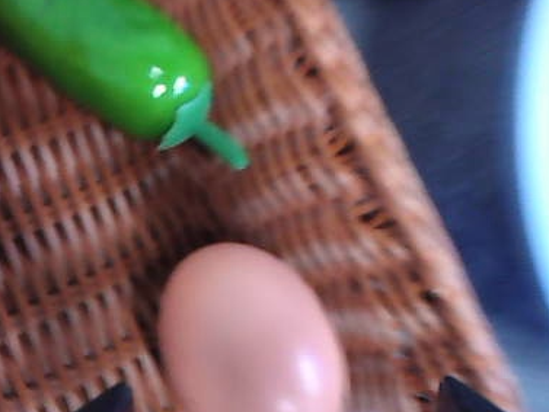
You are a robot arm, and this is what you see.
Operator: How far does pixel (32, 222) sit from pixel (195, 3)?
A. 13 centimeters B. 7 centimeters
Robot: B
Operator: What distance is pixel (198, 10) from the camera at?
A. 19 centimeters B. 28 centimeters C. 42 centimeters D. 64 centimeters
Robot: A
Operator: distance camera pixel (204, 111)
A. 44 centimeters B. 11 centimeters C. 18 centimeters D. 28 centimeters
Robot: C
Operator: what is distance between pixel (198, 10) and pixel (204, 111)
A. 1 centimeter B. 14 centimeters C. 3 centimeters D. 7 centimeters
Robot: C
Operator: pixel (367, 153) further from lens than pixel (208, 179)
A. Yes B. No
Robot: B
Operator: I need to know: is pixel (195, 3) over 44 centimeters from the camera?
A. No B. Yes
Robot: A
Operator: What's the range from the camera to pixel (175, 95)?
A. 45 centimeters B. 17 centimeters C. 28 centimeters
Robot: B
